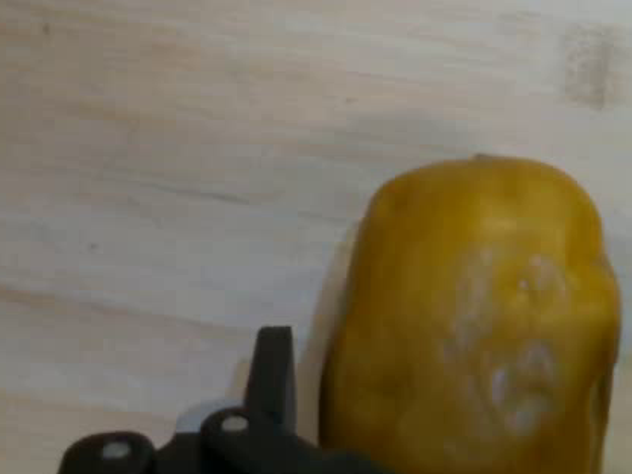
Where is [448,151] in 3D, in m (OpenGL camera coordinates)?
(0.033, 0.022, -0.229)

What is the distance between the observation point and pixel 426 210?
18.3 cm

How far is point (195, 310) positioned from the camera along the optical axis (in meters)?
0.223

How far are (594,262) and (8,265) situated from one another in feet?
0.453

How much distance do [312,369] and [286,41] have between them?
8.5 cm

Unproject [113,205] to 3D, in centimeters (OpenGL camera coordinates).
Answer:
(-5.1, 0.8, -23.0)

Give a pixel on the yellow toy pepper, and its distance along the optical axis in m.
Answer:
[474, 321], 0.171 m

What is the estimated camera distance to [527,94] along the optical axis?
0.232 metres

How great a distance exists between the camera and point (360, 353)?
0.179 m

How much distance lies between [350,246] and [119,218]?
58 millimetres

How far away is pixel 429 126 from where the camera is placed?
0.758 feet

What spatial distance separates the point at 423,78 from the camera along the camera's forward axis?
0.234 meters

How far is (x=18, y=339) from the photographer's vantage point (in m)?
0.223

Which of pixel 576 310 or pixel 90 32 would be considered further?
pixel 90 32

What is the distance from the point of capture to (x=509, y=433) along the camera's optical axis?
16.7 cm

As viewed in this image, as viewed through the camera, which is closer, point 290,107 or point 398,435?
point 398,435

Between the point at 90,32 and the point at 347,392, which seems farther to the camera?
the point at 90,32

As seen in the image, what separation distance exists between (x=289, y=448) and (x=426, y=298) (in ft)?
0.194
